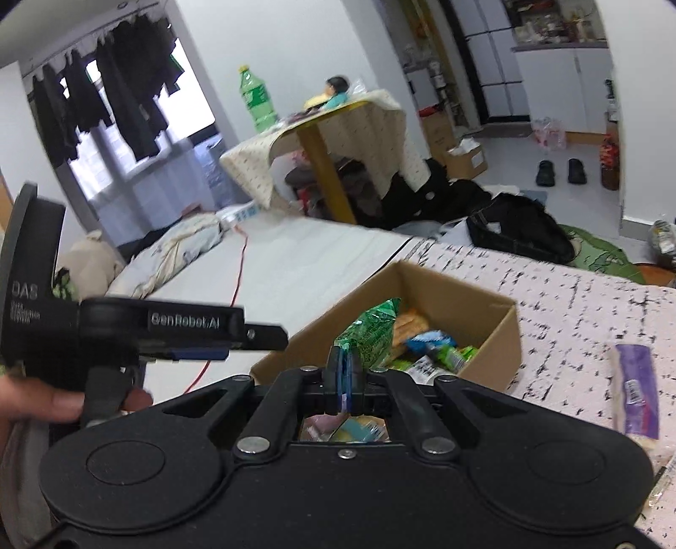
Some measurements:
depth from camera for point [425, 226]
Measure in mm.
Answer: It's roughly 1329 millimeters from the lens.
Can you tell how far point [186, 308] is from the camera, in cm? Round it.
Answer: Roughly 13 centimeters.
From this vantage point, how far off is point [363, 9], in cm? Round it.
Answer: About 122 centimeters.
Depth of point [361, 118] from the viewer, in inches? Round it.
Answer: The camera is 44 inches from point [361, 118].
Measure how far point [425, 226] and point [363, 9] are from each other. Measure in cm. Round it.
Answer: I'd say 123 centimeters.
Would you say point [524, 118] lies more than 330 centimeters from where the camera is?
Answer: Nope.
